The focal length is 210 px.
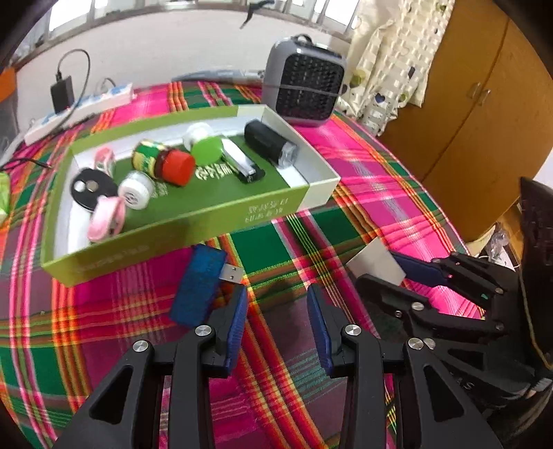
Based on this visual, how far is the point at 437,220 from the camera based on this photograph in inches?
9.85

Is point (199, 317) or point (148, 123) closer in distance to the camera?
point (199, 317)

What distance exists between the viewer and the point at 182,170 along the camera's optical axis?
0.156 metres

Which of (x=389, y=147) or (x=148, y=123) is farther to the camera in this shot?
(x=389, y=147)

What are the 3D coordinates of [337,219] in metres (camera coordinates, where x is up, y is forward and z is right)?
(0.013, 0.194, 0.059)

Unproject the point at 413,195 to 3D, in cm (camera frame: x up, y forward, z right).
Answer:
(5.8, 26.7, 20.8)

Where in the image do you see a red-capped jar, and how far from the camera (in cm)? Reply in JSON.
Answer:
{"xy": [166, 162], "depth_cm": 14.9}

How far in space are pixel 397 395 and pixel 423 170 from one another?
1.068 m

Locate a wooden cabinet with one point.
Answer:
[467,103]

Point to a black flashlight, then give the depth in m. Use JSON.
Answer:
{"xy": [271, 144], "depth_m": 0.203}

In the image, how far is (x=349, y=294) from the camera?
0.500 feet

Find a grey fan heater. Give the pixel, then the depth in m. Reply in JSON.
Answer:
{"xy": [303, 85], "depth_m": 0.232}

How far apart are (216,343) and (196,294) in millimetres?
47

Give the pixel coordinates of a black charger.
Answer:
(62, 95)

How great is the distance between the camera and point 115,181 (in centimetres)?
15.6

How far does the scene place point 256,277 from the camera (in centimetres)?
14.4

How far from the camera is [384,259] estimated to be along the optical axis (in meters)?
0.140

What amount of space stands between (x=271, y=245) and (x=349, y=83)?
2.055 ft

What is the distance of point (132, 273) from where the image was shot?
0.397 feet

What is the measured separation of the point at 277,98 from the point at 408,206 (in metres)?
0.227

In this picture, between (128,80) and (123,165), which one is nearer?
(123,165)

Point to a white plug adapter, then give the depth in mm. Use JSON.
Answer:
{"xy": [376, 264], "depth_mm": 135}

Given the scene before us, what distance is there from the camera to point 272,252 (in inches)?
6.21
